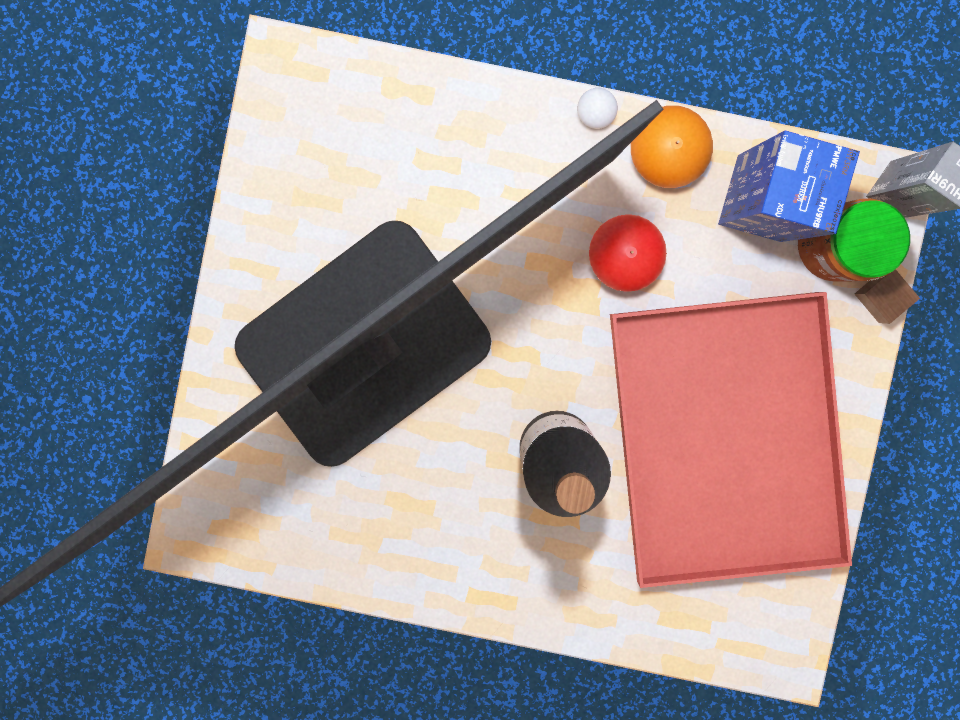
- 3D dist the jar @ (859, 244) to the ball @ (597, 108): 0.28 meters
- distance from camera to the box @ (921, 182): 1.16 meters
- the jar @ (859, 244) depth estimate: 1.20 meters
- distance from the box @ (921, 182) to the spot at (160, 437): 1.42 meters
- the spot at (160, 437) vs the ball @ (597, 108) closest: The ball @ (597, 108)
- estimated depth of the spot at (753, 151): 1.24 meters
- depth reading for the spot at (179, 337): 2.20 meters
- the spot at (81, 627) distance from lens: 2.23 meters
